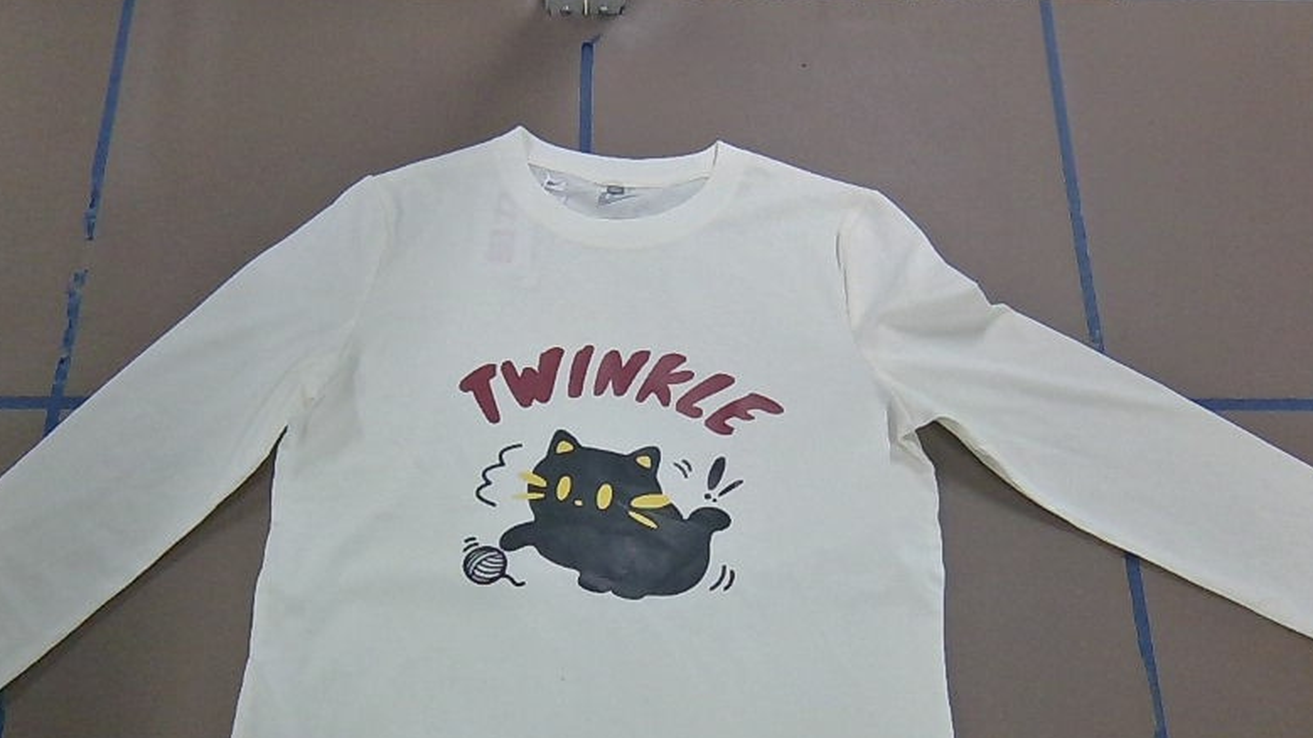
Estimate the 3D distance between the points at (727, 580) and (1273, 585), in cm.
39.5
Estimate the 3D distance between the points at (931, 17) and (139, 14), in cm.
69.0
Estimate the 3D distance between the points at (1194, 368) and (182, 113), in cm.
84.1
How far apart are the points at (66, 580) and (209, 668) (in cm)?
12.4
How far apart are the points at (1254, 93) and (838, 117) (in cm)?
36.5
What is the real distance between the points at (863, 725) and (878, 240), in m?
0.394
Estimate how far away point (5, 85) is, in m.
0.994
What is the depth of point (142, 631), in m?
0.828
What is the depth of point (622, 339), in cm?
91.6
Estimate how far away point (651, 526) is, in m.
0.858
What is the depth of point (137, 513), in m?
0.860
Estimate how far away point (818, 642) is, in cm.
82.9
